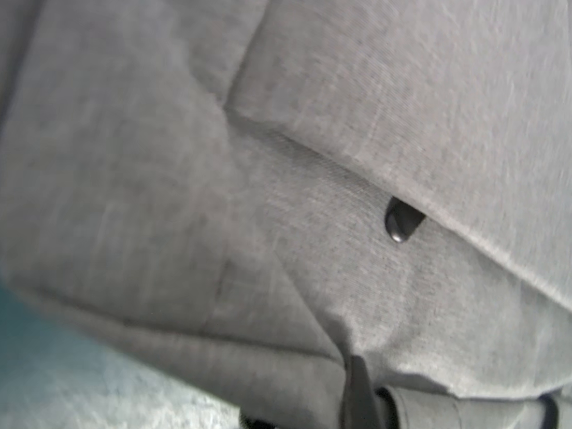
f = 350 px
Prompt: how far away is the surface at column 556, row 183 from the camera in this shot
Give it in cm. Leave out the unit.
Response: 13.4

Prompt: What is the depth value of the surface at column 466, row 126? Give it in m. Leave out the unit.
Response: 0.103

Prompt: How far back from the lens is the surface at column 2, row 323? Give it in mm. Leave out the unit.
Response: 142

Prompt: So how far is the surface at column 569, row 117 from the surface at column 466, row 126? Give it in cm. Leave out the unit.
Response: 7.7

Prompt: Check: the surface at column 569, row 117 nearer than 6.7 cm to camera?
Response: No.

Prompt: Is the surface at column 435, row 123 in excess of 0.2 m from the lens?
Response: No.

